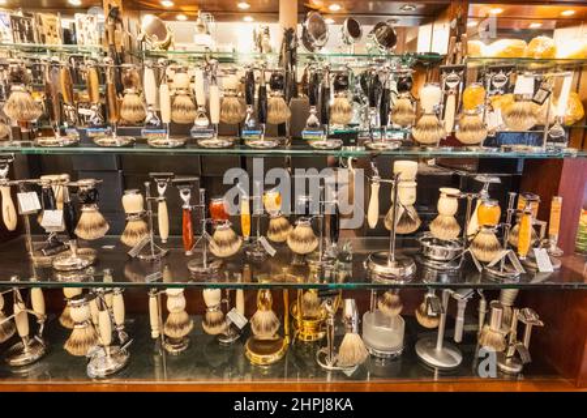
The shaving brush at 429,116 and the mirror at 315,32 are 31.9cm apart.
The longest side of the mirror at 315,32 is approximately 8.4cm.
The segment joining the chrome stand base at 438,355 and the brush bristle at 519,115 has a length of 49.6cm.
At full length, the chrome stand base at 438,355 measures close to 9.6cm.
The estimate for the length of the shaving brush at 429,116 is 11.2cm.
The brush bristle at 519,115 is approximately 5.9cm in width.
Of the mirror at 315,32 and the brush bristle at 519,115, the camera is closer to the brush bristle.
